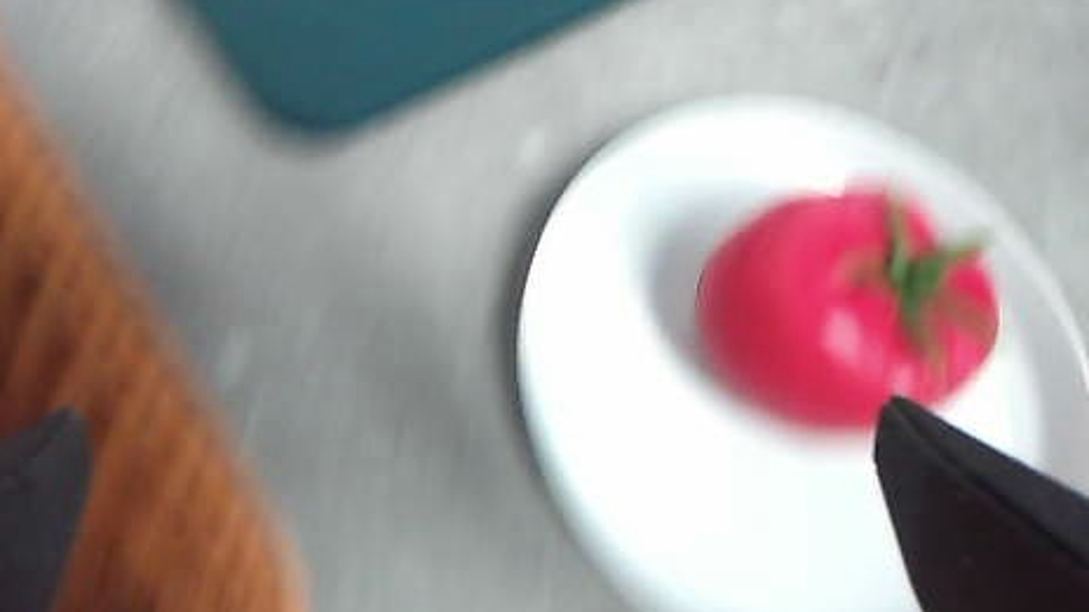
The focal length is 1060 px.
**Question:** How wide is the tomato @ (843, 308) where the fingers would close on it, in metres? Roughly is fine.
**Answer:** 0.08m

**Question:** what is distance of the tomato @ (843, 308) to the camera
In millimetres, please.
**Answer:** 285mm

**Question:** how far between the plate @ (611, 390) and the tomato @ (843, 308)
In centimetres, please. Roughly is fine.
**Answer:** 8cm

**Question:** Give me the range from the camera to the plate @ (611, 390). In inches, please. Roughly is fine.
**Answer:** 13in

